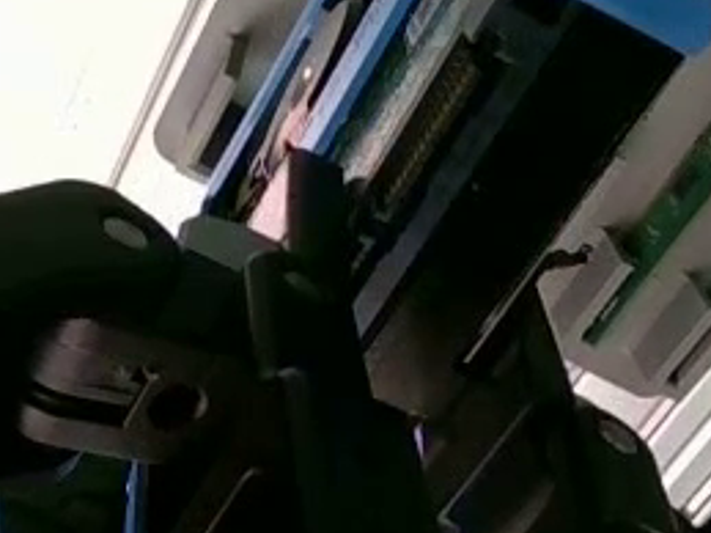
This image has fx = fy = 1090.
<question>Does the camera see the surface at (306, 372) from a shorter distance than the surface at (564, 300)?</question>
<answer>yes</answer>
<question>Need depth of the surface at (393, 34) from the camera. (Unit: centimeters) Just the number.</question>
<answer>16.7</answer>
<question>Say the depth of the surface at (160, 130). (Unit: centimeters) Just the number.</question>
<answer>35.0</answer>
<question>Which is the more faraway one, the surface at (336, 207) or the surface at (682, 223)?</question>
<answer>surface at (682, 223)</answer>
